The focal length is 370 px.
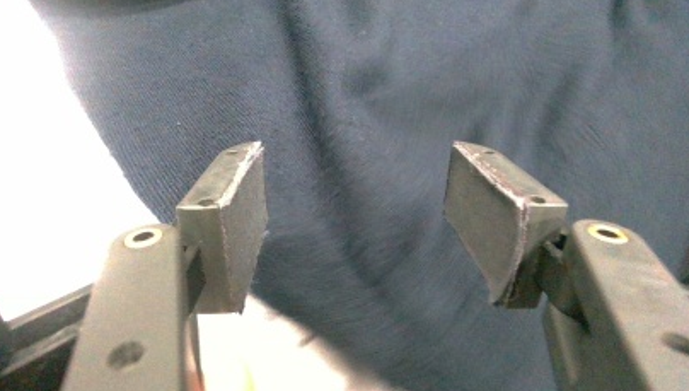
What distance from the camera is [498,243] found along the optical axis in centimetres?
8.7

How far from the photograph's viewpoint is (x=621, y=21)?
0.296m

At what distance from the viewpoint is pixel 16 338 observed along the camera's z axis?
0.195ft

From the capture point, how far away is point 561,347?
6.9 centimetres

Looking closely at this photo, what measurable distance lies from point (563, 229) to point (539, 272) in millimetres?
11

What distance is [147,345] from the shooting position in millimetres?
50

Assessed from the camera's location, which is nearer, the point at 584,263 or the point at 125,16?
the point at 584,263

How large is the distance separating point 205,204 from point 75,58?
172 millimetres

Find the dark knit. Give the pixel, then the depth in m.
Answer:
(386, 75), 0.210 m

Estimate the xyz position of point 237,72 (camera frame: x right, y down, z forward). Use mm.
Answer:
(-57, -65, 196)

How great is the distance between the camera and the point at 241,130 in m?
0.172

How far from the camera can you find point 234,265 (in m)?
0.084

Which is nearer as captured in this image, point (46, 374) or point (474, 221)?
point (46, 374)

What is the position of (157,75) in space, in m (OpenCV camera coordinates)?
(-0.096, -0.061, 0.187)

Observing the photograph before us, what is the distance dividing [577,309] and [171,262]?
7.5 centimetres

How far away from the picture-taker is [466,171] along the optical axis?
103mm
